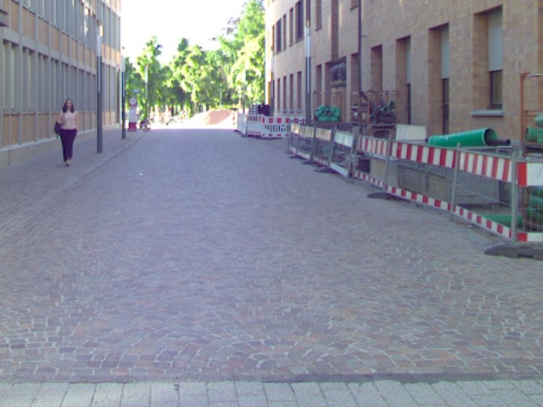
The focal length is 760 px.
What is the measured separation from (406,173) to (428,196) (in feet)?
7.47

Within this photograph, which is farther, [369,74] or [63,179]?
[369,74]

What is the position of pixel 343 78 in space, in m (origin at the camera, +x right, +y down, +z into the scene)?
(2.81, -4.85, 30.48)

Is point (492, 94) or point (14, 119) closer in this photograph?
point (492, 94)

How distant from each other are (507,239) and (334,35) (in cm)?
2365

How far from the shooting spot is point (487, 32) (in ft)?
54.6

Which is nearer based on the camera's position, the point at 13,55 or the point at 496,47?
the point at 496,47

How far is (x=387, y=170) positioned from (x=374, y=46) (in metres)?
11.7

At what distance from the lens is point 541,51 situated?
13.8 m

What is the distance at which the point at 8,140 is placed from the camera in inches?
810

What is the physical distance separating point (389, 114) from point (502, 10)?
17.6 ft

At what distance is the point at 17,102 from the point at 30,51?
2.90m

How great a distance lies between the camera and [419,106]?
2053cm

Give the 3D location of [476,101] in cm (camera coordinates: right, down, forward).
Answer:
(431, -214, 1680)

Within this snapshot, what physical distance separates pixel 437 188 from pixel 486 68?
496 centimetres

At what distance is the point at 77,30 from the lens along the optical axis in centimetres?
3339

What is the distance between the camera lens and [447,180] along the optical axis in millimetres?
12484

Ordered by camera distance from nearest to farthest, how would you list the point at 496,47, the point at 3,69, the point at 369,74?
the point at 496,47, the point at 3,69, the point at 369,74

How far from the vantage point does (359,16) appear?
26.1 m

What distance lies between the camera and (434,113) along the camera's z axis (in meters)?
19.8

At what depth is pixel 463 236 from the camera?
957 cm

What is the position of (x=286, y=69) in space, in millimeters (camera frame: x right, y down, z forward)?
(851, -7813, 45435)

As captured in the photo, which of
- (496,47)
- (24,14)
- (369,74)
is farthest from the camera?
(369,74)
